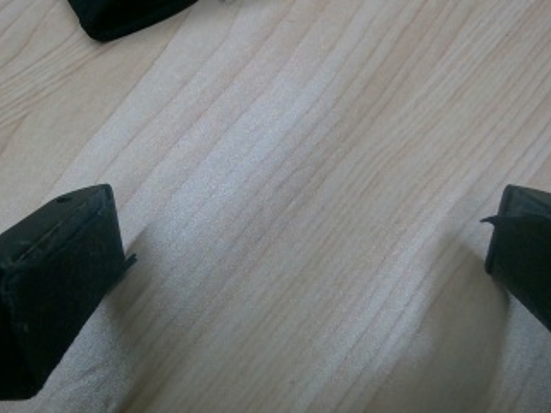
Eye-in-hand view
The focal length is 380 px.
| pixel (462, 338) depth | 0.09 m. |
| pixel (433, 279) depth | 0.09 m. |
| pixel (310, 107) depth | 0.11 m. |
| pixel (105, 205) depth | 0.08 m. |
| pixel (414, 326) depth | 0.09 m. |
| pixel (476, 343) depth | 0.09 m. |
